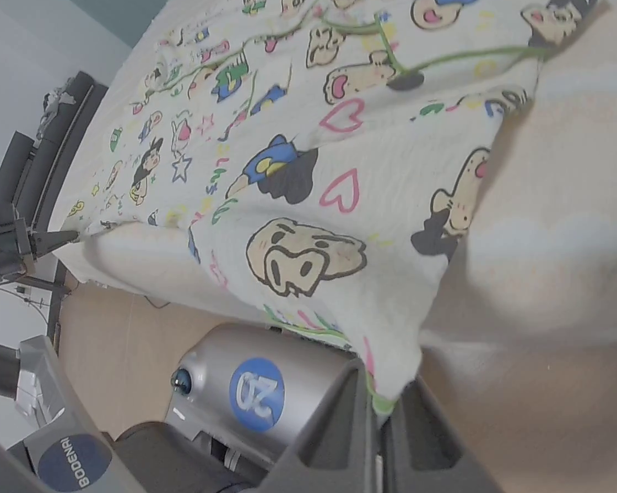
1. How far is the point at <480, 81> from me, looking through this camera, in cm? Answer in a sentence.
The camera sees the point at <480, 81> at a depth of 10.3 cm.
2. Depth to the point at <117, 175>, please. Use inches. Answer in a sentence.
In camera coordinates, the point at <117, 175> has a depth of 14.2 in.
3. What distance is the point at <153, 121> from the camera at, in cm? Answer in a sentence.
Relative to the camera, the point at <153, 121> sits at a depth of 32.9 cm.
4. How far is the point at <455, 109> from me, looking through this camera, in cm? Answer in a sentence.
From where the picture was taken, the point at <455, 109> is about 9.7 cm away.
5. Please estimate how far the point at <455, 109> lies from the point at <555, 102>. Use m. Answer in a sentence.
The 3D distance between the point at <455, 109> and the point at <555, 102> comes to 0.052 m.
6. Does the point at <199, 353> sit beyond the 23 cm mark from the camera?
Yep.
